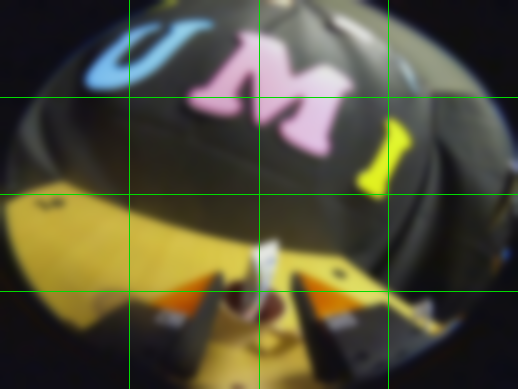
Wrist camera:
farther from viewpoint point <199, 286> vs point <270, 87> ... Point <270, 87>
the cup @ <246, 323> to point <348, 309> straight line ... 10.4 centimetres
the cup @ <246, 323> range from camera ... 12.3 centimetres
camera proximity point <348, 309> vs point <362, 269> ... Point <348, 309>
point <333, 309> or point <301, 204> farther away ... Point <301, 204>
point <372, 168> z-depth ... 44.3 centimetres
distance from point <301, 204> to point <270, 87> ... 33.1 centimetres
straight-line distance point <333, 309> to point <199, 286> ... 9.8 centimetres
